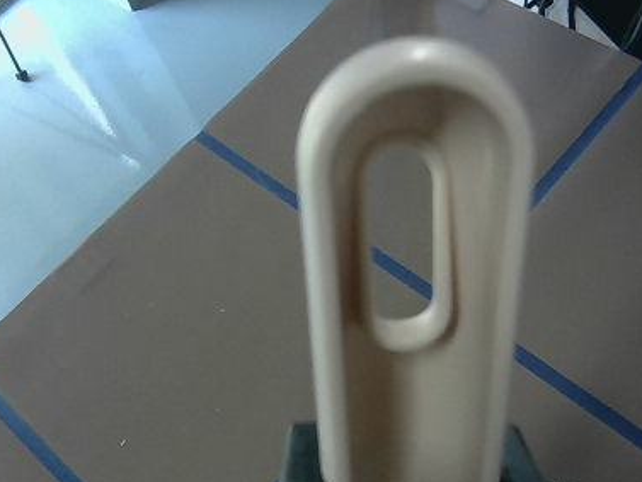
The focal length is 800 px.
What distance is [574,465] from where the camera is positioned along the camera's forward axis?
0.437 m

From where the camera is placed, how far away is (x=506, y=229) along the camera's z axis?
11.4 cm

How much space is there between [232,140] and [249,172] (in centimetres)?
3.4

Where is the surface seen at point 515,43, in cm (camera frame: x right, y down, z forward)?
(14.5, -14.8, 59.7)

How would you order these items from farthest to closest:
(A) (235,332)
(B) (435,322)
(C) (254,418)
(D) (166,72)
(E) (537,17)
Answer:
(D) (166,72)
(E) (537,17)
(A) (235,332)
(C) (254,418)
(B) (435,322)

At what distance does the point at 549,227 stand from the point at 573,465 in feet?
0.511

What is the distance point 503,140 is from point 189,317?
448 millimetres

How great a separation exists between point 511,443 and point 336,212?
0.192 ft

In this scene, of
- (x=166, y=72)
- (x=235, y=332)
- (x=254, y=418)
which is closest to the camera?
(x=254, y=418)

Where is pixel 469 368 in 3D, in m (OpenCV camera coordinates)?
(0.024, 0.021, 0.128)

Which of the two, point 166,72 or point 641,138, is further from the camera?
point 166,72

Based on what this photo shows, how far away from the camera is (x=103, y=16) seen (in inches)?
81.05

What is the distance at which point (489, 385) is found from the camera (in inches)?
4.98

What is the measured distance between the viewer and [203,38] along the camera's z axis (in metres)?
1.949

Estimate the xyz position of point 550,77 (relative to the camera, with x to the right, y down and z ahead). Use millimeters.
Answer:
(166, -118, 574)

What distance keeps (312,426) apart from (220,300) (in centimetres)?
39.1

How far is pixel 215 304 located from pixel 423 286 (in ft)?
0.461

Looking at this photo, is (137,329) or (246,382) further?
(137,329)

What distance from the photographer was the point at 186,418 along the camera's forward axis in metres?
0.500

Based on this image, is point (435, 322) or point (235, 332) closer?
point (435, 322)

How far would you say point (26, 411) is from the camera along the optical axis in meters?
0.526

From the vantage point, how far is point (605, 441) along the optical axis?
44.0 cm

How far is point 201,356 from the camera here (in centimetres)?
51.9
